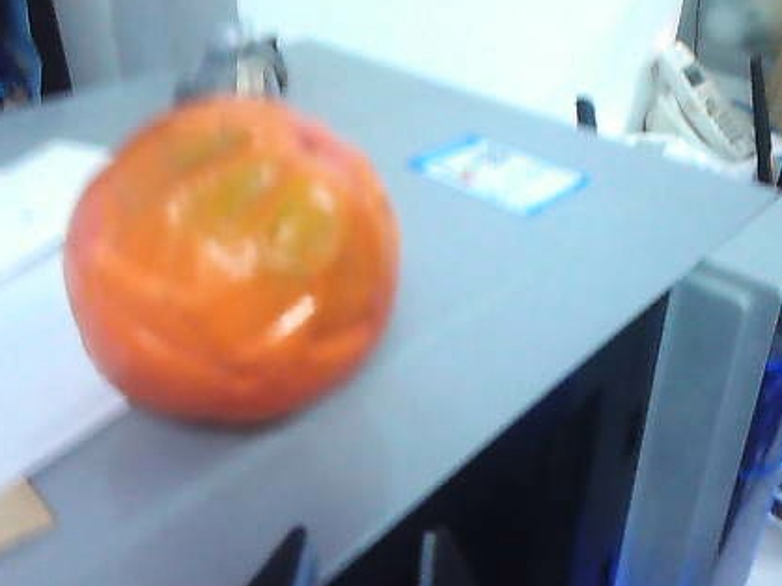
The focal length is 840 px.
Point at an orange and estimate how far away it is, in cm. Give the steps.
Position in the image: (232, 256)
Edge pixels: (121, 391), (339, 143)
Span in the image = √((339 − 121)² + (391 − 143)²) = 330 px
Actual span ≈ 7.4 cm
Depth = focal length × actual span / span in the image = 840 × 7.4 / 330 = 18.8 cm
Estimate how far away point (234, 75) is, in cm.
38.0
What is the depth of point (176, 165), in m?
0.178
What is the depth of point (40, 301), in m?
0.244
